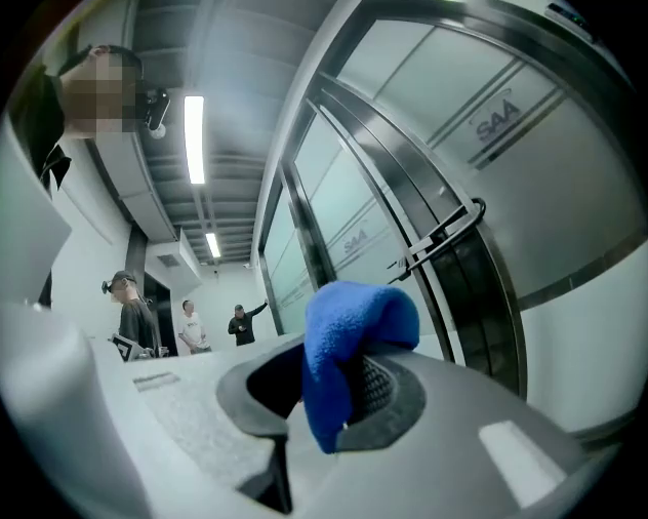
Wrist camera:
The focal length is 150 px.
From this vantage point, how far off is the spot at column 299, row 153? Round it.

1.3 meters

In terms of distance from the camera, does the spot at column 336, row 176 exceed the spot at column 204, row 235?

nope

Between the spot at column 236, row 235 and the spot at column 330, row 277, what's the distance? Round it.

3.4 meters

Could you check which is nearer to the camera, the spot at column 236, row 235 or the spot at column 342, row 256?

the spot at column 342, row 256

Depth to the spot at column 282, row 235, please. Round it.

1.9 meters

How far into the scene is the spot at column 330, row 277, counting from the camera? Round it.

1.1 meters

